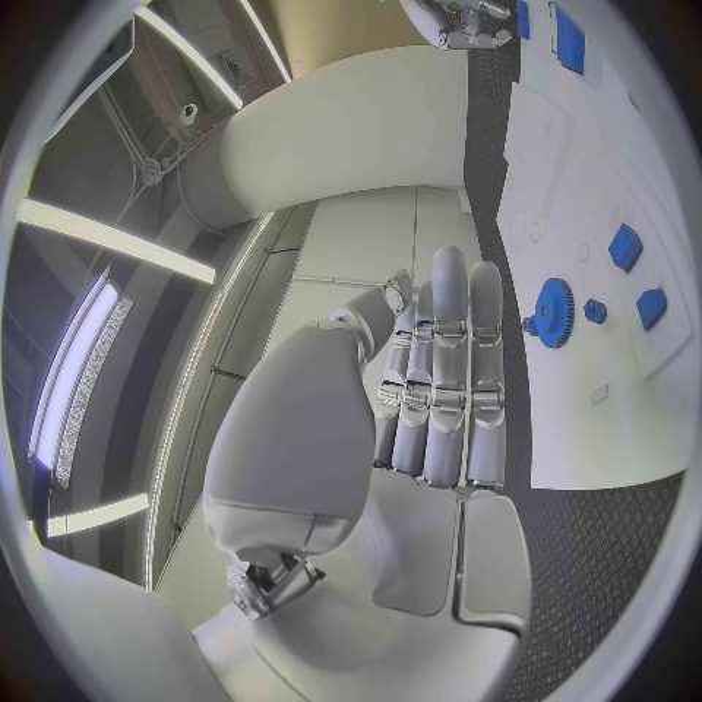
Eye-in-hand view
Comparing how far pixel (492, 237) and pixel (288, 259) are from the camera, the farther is pixel (288, 259).
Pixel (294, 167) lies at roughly 1.23 m from the camera.
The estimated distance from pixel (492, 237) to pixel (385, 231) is 1.32 m.
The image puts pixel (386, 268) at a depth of 1.41 m.
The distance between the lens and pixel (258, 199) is 1.44 m.
